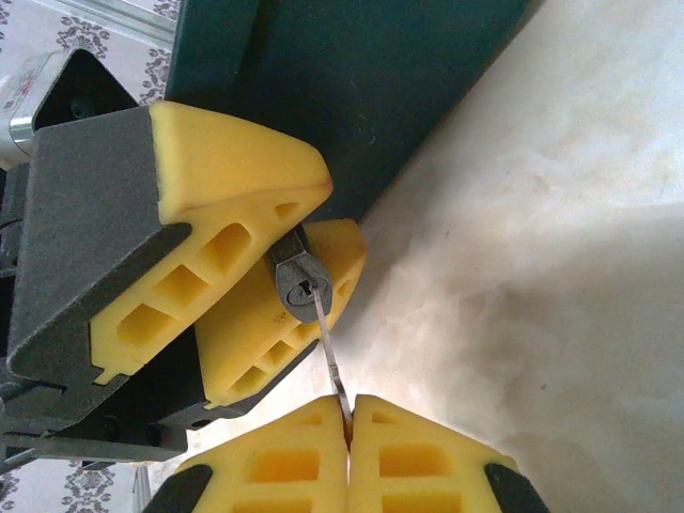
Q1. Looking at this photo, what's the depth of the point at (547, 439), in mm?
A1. 84 mm

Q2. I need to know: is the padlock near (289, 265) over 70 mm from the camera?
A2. yes

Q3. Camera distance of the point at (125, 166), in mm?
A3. 83 mm

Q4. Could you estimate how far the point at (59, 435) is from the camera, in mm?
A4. 92 mm

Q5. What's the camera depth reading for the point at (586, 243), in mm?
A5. 83 mm

